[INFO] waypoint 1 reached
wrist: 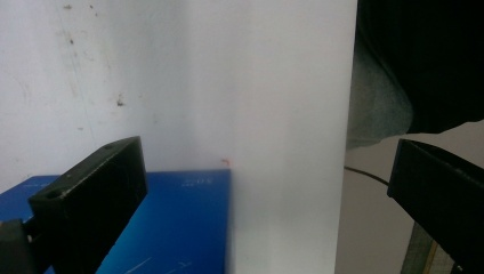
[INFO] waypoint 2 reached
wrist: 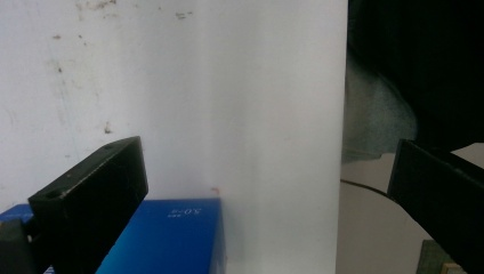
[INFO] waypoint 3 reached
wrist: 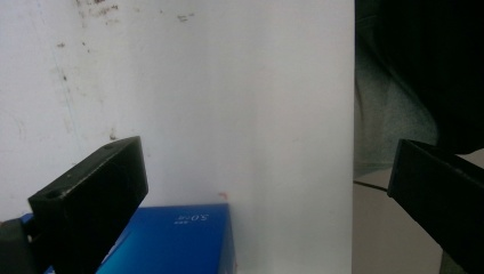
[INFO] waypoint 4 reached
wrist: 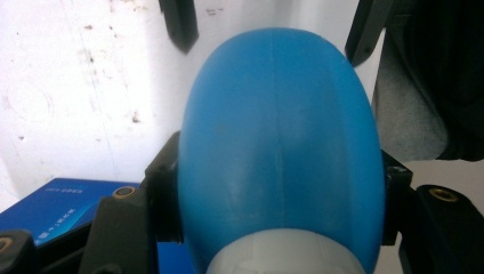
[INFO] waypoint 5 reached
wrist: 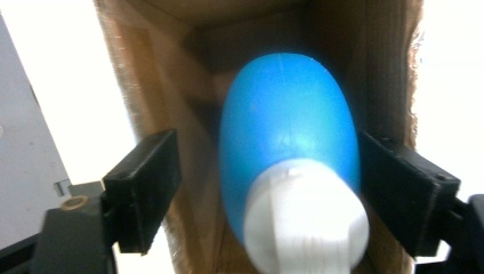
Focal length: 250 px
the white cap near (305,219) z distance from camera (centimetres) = 5.1
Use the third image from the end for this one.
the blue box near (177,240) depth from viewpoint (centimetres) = 22.6
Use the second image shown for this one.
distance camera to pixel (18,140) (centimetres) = 27.3
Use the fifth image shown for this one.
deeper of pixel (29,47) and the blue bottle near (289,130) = pixel (29,47)
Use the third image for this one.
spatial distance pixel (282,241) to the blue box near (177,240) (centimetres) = 13.2
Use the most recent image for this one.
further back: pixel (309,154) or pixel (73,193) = pixel (73,193)
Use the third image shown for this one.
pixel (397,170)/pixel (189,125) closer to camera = pixel (397,170)
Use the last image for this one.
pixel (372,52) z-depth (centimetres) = 9.9
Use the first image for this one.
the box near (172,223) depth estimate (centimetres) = 21.3
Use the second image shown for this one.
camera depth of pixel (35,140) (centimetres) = 27.3
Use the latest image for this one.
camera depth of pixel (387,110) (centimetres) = 8.3
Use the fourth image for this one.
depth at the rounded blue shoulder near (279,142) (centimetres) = 6.6
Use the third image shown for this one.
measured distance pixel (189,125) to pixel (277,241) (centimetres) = 17.2
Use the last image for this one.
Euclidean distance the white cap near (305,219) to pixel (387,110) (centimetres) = 5.5
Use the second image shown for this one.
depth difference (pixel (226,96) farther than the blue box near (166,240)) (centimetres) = 3.8
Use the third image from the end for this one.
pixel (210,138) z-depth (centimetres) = 26.6
